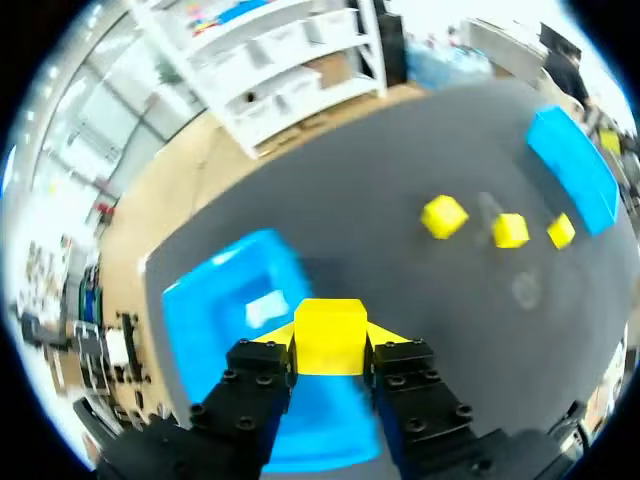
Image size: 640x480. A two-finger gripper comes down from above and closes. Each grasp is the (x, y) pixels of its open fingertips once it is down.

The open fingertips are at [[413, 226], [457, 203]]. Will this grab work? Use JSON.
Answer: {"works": true}

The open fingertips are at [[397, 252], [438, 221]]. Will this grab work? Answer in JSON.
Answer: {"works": false, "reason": "finger_hits_object"}

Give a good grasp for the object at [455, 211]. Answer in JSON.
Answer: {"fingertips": [[426, 193], [458, 250]]}

